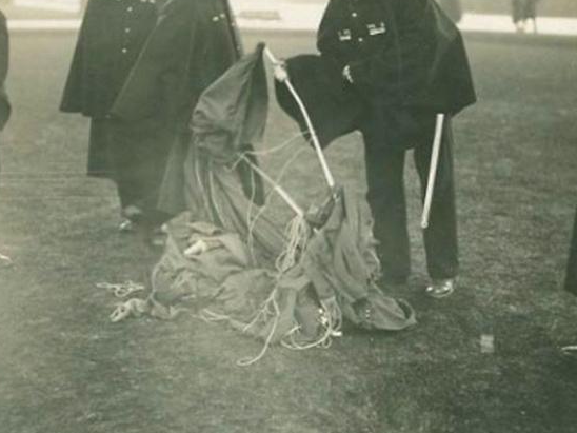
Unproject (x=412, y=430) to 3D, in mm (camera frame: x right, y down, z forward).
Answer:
(556, 961, 3891)

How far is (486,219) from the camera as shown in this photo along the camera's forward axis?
24.1 feet

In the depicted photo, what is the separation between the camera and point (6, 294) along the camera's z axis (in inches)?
222

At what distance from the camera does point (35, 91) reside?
50.2 ft

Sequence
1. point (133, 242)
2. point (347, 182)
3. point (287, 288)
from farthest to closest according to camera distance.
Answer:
point (347, 182) → point (133, 242) → point (287, 288)

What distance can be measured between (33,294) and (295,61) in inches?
90.1

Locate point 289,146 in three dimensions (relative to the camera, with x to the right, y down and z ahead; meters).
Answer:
(0.01, -0.90, 11.12)

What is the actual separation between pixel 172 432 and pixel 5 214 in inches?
170

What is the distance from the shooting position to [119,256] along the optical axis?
6.52 m

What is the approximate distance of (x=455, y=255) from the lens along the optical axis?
569 centimetres

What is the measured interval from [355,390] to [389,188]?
1.87 meters

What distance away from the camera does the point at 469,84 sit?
5.48m

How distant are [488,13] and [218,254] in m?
27.7

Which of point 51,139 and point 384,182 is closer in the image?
point 384,182

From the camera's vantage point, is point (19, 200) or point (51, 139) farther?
point (51, 139)

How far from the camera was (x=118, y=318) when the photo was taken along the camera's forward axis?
5.23m

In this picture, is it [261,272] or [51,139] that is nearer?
[261,272]

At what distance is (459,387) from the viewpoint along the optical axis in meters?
4.34

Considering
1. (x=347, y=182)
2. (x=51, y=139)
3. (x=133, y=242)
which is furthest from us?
(x=51, y=139)

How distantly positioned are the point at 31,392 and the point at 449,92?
3.07 metres

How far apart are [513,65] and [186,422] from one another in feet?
57.2

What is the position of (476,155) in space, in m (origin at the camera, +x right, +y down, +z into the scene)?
(2.18, -0.71, 10.02)

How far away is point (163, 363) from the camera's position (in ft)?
15.2
